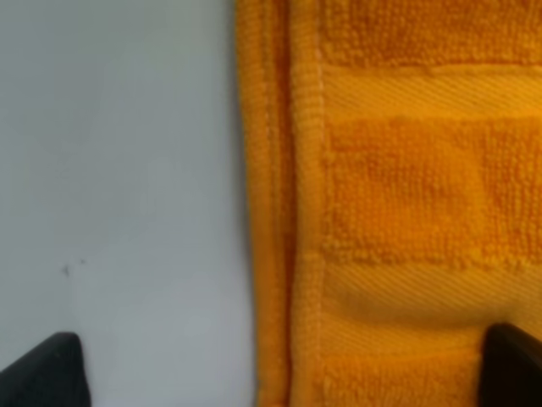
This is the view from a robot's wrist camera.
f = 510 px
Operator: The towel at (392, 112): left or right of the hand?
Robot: right
